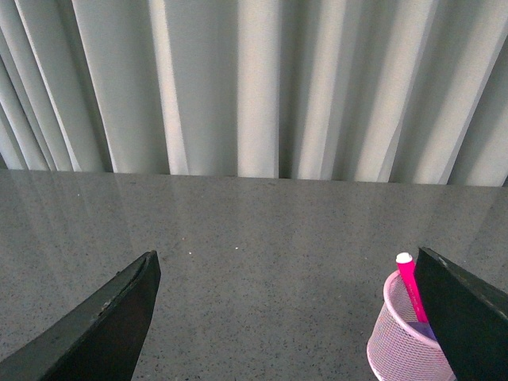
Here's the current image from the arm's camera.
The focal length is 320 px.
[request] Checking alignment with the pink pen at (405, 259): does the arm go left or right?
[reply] Right, as far as I can tell.
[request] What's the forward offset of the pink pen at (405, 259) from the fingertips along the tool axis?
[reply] Roughly 5.2 inches ahead of the tips.
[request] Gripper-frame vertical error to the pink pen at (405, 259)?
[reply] You'd move 4.6 inches down.
